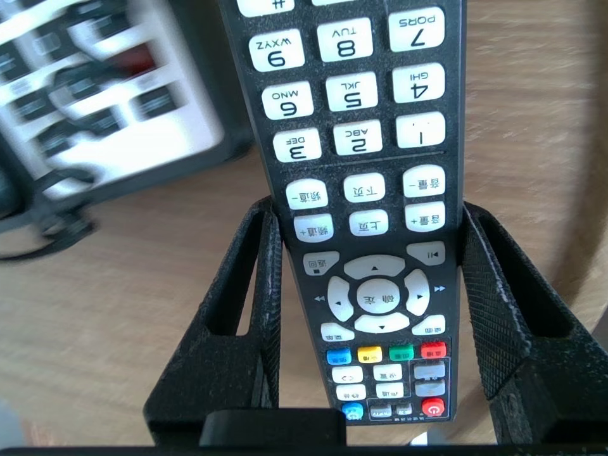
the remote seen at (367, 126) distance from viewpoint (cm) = 11.2
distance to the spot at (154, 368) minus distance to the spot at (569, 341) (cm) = 14.6
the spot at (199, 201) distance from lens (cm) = 19.0
